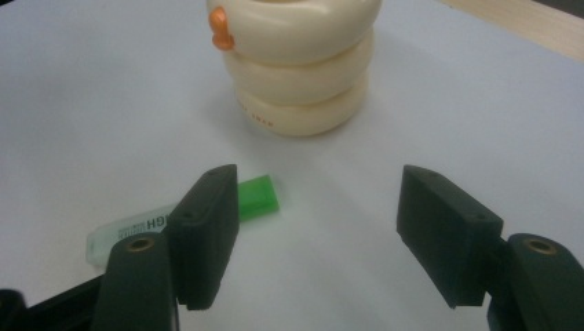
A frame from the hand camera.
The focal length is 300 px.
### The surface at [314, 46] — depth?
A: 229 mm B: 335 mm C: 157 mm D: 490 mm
C

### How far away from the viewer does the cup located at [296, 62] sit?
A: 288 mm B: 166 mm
B

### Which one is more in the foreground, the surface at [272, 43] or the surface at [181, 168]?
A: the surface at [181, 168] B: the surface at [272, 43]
B

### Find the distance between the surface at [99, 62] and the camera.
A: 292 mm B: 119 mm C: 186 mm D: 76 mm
A

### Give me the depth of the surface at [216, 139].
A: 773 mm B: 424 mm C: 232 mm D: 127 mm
C

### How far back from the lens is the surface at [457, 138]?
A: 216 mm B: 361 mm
A

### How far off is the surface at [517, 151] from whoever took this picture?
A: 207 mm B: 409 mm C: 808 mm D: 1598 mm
A

